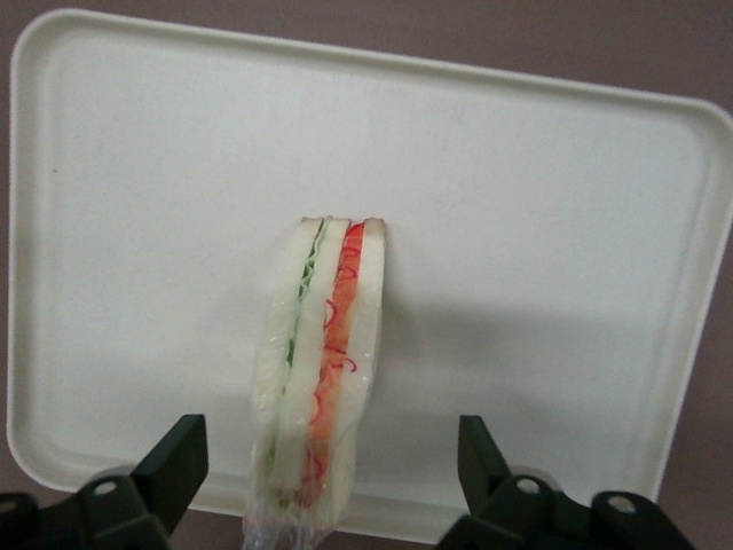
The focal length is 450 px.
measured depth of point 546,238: 0.242 m
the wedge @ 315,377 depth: 0.183 m
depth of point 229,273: 0.250 m
